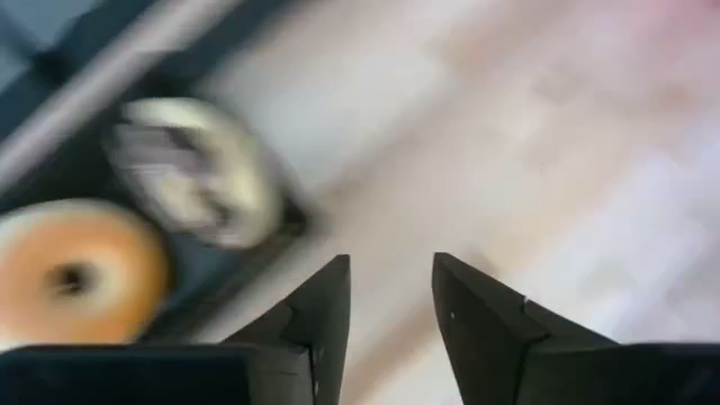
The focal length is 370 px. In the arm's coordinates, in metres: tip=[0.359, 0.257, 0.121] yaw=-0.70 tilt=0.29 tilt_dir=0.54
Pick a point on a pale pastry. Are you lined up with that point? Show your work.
Pale pastry: pixel (191, 169)
Going straight down, the gripper lands at: (359, 219)
Gap right in the image: about -0.081 m
Gap up in the image: about 0.032 m
Image right, in the arm's axes = (cos(yaw), sin(yaw)) = (cos(-0.70), sin(-0.70)) = (0.765, -0.644)
Image up, in the arm's axes = (-sin(yaw), cos(yaw)) = (0.644, 0.765)
Move = gap right * image right + gap up * image up = -0.081 * (0.765, -0.644) + 0.032 * (0.644, 0.765) = (-0.041, 0.077) m
Target = tip + move = (0.359, 0.257) + (-0.041, 0.077) = (0.318, 0.334) m
Distance to move = sqrt((-0.041)^2 + 0.077^2) = 0.087 m
Lined up (within 0.02 m)? 0.087 >= 0.02, so no
